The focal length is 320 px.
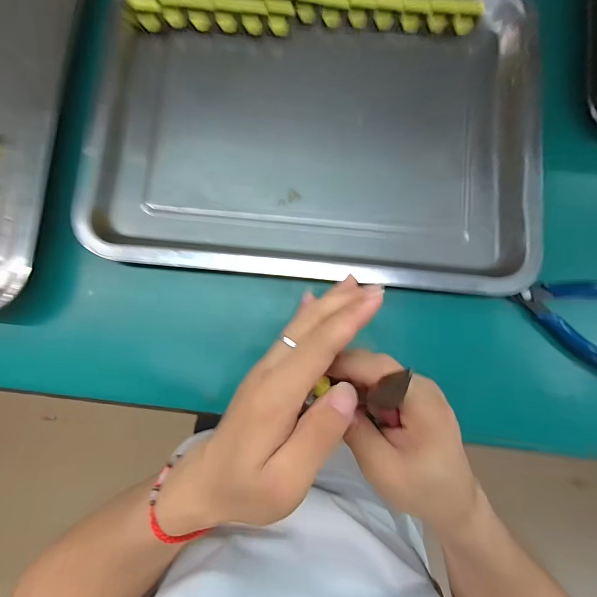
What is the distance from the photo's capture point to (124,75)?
0.275 m

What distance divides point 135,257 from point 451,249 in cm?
27.5

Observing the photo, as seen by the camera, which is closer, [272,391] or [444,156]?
[272,391]

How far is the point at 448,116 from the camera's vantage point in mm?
308

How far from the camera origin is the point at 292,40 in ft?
1.012

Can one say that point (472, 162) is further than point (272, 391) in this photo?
Yes

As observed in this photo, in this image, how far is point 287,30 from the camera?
0.975 ft

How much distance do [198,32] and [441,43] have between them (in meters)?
0.232

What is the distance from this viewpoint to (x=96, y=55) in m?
0.266

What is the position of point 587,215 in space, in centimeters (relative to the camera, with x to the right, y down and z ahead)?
(44.6, -13.1, 54.2)

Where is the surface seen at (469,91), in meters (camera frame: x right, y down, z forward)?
(0.155, -0.191, 0.307)

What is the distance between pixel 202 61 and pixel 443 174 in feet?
0.840

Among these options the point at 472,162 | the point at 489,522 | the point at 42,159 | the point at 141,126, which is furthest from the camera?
the point at 472,162

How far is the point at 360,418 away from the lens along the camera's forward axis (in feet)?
0.683

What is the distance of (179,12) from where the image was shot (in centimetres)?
28.2

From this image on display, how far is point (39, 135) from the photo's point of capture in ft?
0.802

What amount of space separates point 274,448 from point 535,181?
0.305 metres

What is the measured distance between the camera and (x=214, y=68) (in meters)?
0.304

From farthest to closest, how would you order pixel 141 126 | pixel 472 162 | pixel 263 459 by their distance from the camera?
pixel 472 162, pixel 141 126, pixel 263 459

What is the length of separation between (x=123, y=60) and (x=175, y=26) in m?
0.059

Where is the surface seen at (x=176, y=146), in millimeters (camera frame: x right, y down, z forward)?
(-117, -144, 289)

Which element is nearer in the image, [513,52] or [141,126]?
[141,126]

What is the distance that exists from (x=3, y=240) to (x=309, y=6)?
34.8 centimetres
